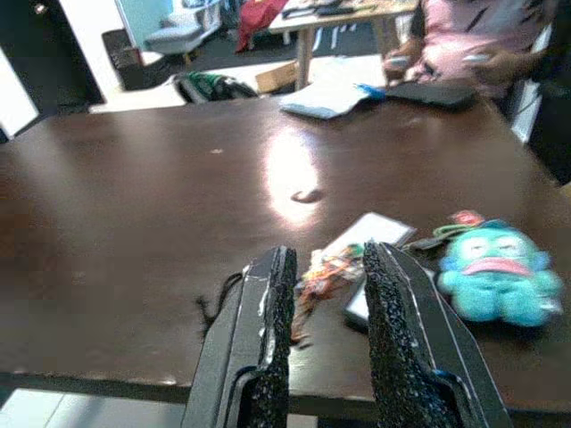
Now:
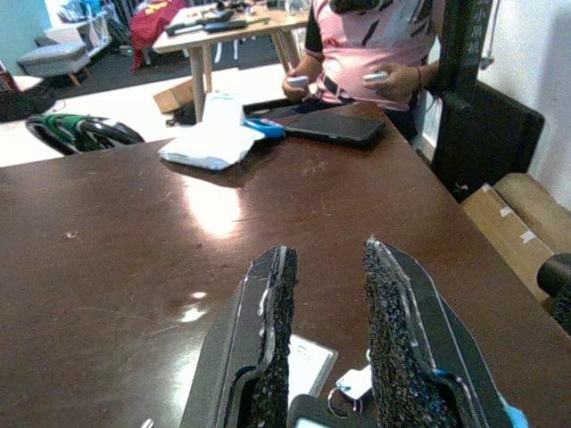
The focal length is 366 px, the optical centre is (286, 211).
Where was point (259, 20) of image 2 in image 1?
[366, 7]
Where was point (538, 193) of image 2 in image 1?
out of view
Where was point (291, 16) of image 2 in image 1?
[397, 5]
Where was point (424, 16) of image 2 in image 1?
[537, 3]
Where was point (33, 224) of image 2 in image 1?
[186, 144]
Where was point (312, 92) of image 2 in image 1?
[409, 76]
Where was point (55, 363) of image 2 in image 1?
[214, 220]
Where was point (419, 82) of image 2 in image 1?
[520, 69]
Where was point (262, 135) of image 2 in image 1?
[366, 95]
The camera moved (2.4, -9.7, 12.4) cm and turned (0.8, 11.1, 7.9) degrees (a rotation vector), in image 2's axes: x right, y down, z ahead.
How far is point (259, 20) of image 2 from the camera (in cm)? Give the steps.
Match in image 1: (366, 7)
Lens distortion: small
With the camera's turn undone = (366, 7) rotated by (-0.8, -11.1, -7.9) degrees = (266, 13)
Disparity in x = 266 - 259 = 7 px, too small to triangulate
Estimated depth ~ 137.5 cm
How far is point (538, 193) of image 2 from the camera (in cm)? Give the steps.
Match in image 1: out of view, so can't triangulate
Estimated depth ~ 94.4 cm
